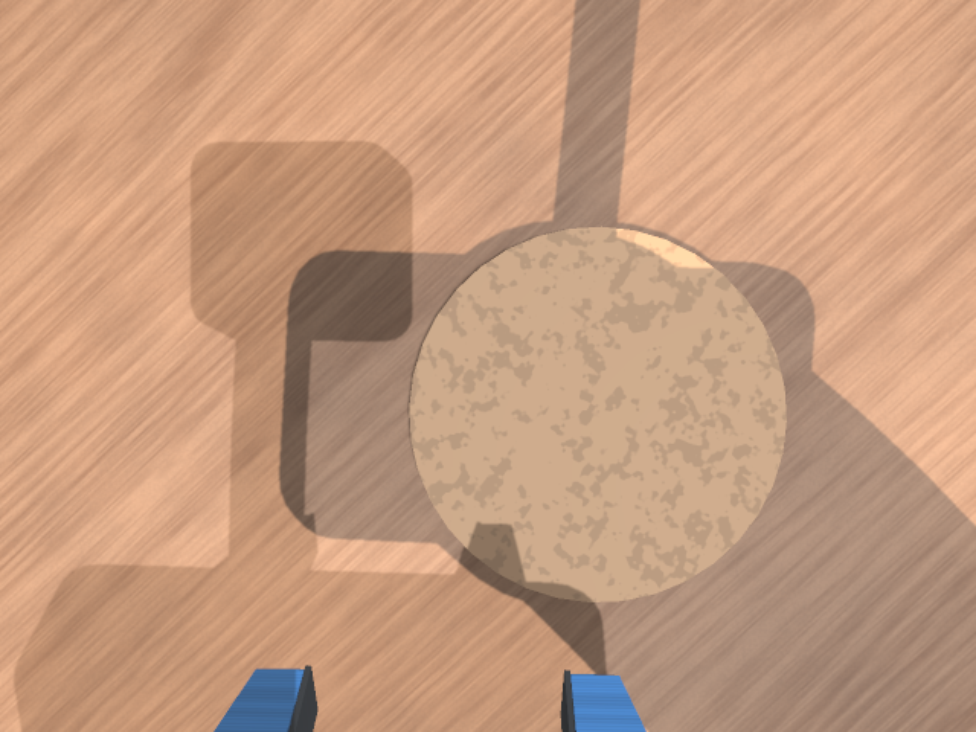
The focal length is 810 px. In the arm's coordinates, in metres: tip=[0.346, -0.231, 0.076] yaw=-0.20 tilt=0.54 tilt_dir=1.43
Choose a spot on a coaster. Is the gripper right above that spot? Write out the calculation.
Coaster: at (598, 414)
Going straight down, the gripper lands at: (474, 561)
Offset right in the picture ~ 0.030 m
Offset up in the picture ~ 0.037 m
Picture right, in the arm's axes = (cos(yaw), sin(yaw)) = (cos(-0.20), sin(-0.20)) = (0.980, -0.199)
Picture up, in the arm's axes = (-sin(yaw), cos(yaw)) = (0.199, 0.980)
Move = offset right * picture right + offset up * picture up = 0.030 * (0.980, -0.199) + 0.037 * (0.199, 0.980) = (0.037, 0.030) m
Goal = tip + move = (0.346, -0.231) + (0.037, 0.030) = (0.383, -0.201) m
Distance to move = sqrt(0.037**2 + 0.030**2) = 0.048 m
Lined up (within 0.02 m)? 0.048 >= 0.02, so no
